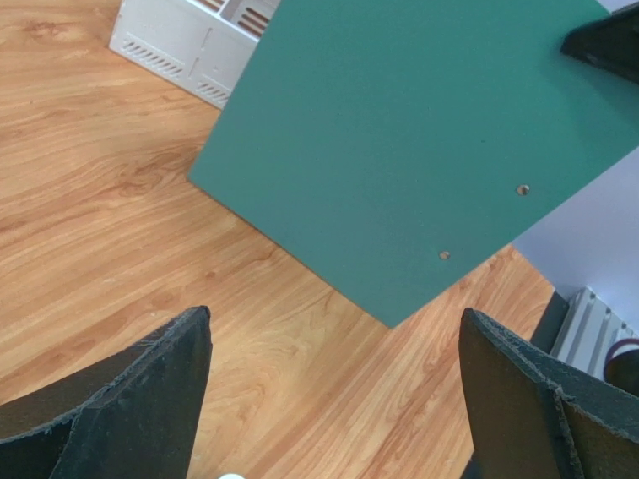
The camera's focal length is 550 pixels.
Is the green folder @ 410,124 positioned to the left or right of the gripper in this frame?
right

Give the along-axis distance from the fingertip plane to the green folder @ 410,124. Answer in inches.
9 in

